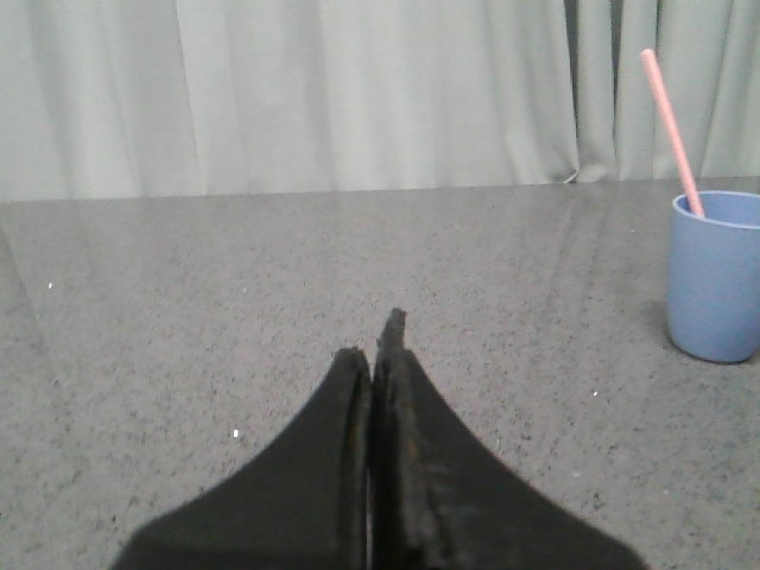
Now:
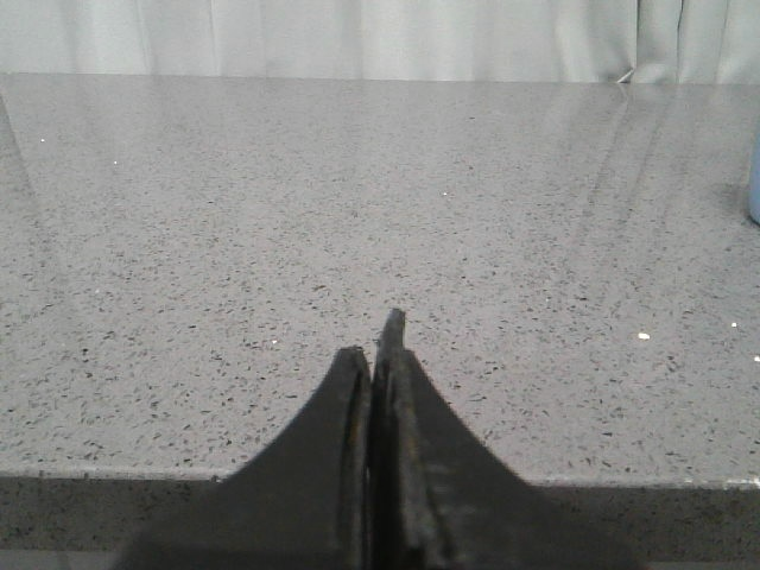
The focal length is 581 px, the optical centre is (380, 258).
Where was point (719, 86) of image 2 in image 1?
[655, 181]
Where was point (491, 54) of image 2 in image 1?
[450, 163]
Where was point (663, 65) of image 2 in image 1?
[604, 166]
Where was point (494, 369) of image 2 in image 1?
hidden
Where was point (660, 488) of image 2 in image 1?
out of view
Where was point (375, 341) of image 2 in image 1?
hidden
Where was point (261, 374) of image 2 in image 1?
hidden
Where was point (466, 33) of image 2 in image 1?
[426, 147]
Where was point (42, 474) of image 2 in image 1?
out of view
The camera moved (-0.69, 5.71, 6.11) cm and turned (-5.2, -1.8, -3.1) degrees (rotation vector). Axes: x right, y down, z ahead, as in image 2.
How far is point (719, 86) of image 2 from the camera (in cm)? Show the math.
In image 1: (655, 181)
Lens distortion: small
With the camera's turn undone = (655, 181) rotated by (5.2, 1.8, 3.1) degrees = (687, 141)
Disparity in y = 141 - 86 = 55 px
Pixels from centre = 141 - 258 = -117 px
Depth = (focal length × move down - pixels from centre × move ahead) / disparity = (581 × 5.71 - (-117) × 6.11) / 55 = (3317.51 - (-714.87)) / 55 = 4032.38 / 55 = 73.3 cm
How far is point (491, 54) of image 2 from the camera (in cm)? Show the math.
In image 1: (450, 163)
Lens distortion: small
With the camera's turn undone = (450, 163) rotated by (5.2, 1.8, 3.1) degrees = (477, 112)
Disparity in y = 112 - 54 = 58 px
Pixels from centre = 112 - 258 = -146 px
Depth = (focal length × move down - pixels from centre × move ahead) / disparity = (581 × 5.71 - (-146) × 6.11) / 58 = (3317.51 - (-892.06)) / 58 = 4209.57 / 58 = 72.6 cm
